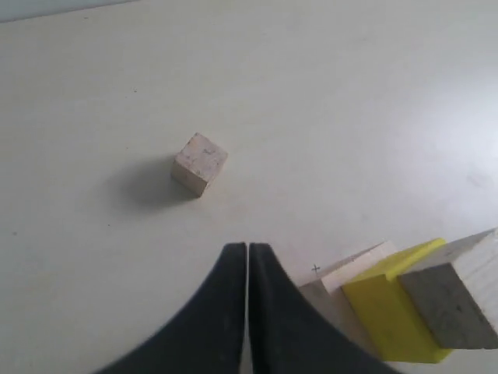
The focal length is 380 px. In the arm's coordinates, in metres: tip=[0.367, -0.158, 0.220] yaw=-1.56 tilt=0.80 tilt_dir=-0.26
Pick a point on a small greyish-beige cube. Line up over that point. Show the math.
Small greyish-beige cube: pixel (199, 161)
Where the gripper would land: (173, 311)
Error right in the image ≈ 0.010 m
Error up in the image ≈ 0.130 m
Image right, in the arm's axes = (cos(yaw), sin(yaw)) = (cos(-1.56), sin(-1.56)) = (0.011, -1.000)
Image up, in the arm's axes = (-sin(yaw), cos(yaw)) = (1.000, 0.011)
Move = error right * image right + error up * image up = 0.010 * (0.011, -1.000) + 0.130 * (1.000, 0.011) = (0.130, -0.009) m
Goal = tip + move = (0.367, -0.158) + (0.130, -0.009) = (0.497, -0.167) m
Distance to move = sqrt(0.130^2 + (-0.009)^2) = 0.130 m
Lined up before the move (within 0.02 m)? 0.130 >= 0.02, so no
